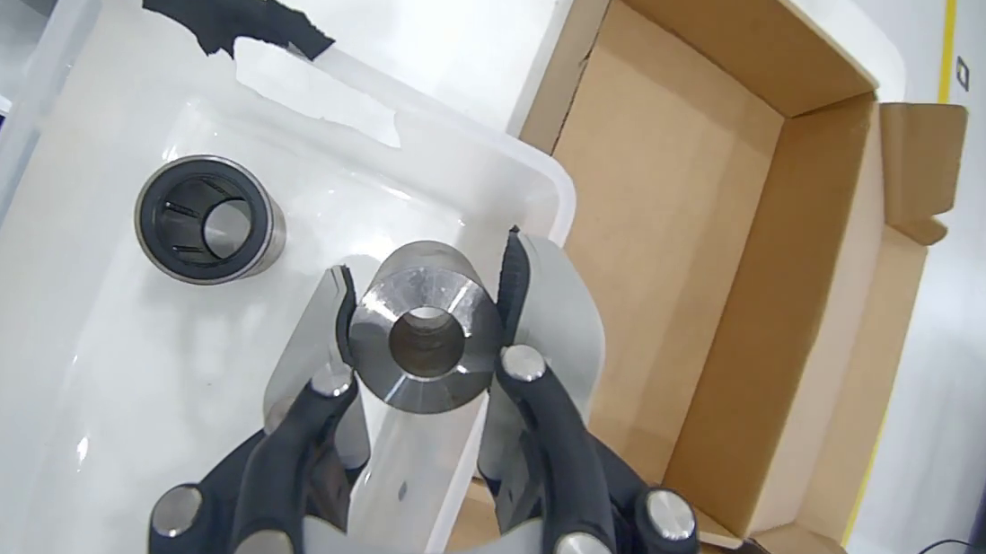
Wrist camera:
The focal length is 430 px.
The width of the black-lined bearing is 0.052m.
